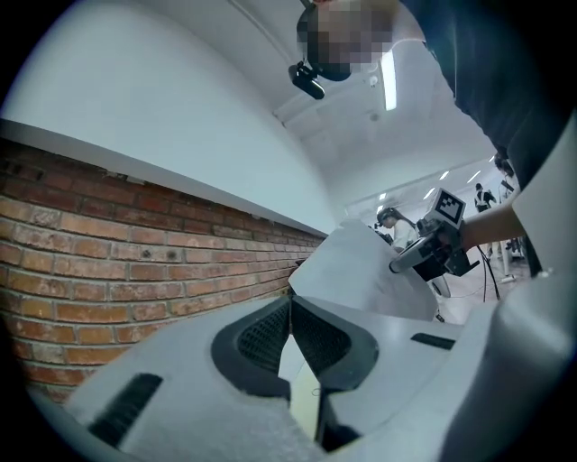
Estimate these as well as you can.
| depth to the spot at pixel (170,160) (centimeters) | 32 |
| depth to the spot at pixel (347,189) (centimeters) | 270 |
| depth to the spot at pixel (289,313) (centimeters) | 10 |
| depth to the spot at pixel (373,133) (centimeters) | 215 |
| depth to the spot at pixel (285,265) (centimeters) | 94 |
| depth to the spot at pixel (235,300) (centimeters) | 54 |
